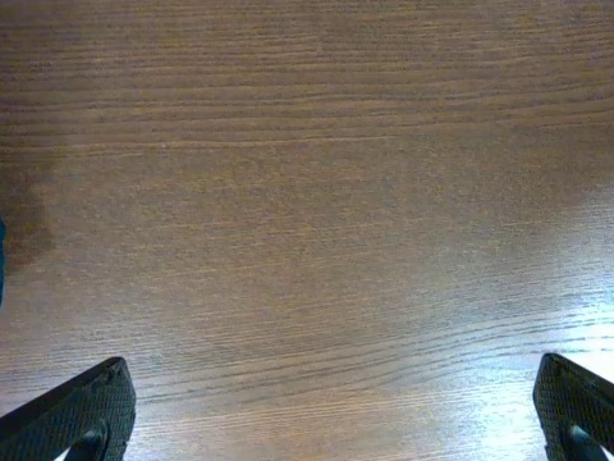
**How far is the spot at pixel (462, 68) from where the picture was taken? Give it in cm.**
~24.5 cm

**What depth would a depth sensor at the camera report for the spot at pixel (598, 434)? Give it in cm.**
~7.0 cm

**So how far is the spot at pixel (462, 68) from the spot at pixel (532, 201)? Give it in cm.**
~9.8 cm

**Between the spot at pixel (4, 110) and the spot at pixel (598, 434), how far is it? Give it in cm.**
~30.3 cm

**How far away from the viewer does the spot at pixel (201, 214) sit? Give it in cm.**
~26.0 cm

**Find the real distance, not the image one, between the spot at pixel (201, 214) and the spot at pixel (239, 348). Give it in cm.**
~9.2 cm

